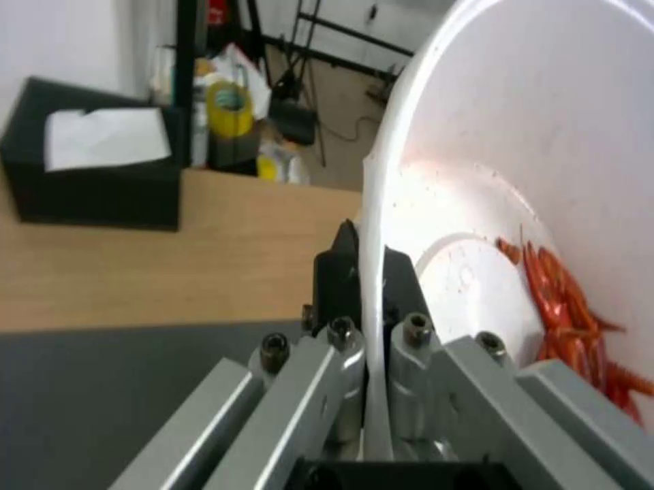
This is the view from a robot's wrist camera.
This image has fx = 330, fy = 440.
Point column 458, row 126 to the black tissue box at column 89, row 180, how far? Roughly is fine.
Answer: 44 cm
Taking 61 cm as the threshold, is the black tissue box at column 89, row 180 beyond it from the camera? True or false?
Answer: False
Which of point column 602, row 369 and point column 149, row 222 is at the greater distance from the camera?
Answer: Point column 149, row 222
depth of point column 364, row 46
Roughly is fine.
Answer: 285 cm
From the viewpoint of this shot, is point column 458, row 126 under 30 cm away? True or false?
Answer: True
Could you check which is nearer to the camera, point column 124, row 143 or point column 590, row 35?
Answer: Point column 590, row 35
